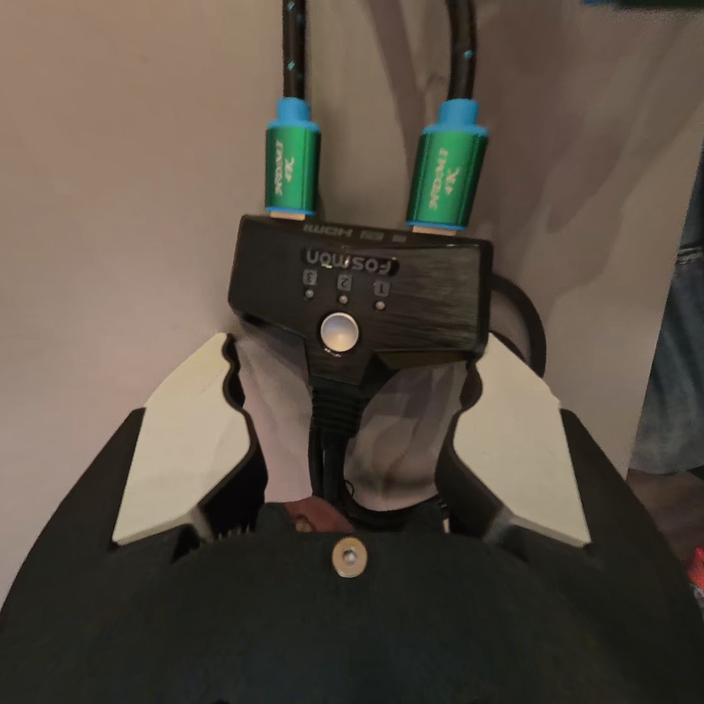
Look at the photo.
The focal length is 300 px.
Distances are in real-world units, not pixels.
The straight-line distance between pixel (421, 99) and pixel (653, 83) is 4 inches.
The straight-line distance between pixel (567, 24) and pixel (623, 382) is 8 inches.
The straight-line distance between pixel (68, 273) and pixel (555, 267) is 9 inches.
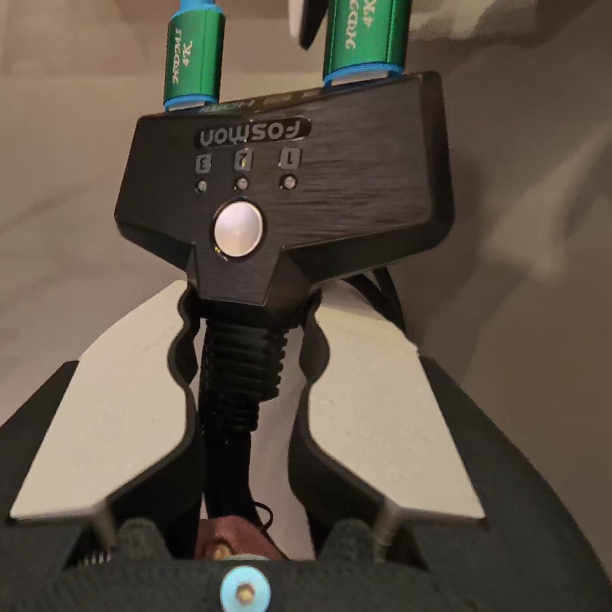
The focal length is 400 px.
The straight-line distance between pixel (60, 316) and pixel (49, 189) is 3 inches.
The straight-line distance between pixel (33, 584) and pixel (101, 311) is 9 inches.
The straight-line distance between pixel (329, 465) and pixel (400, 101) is 3 inches.
